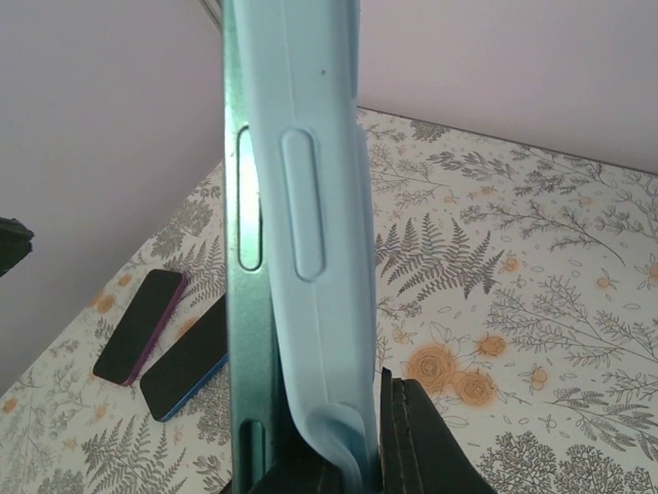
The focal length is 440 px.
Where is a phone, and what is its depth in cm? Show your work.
Position in the image: (122, 355)
Endpoints: (110, 380), (171, 271)
Size in pixels = sqrt((171 - 110)^2 + (380 - 271)^2) = 125 px
True size: about 14.5 cm
Distance from the camera = focal length * true size / size in pixels = 440 * 14.5 / 125 = 51.0 cm
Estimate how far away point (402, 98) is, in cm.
56.7
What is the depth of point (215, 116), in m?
0.716
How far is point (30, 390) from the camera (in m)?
0.562
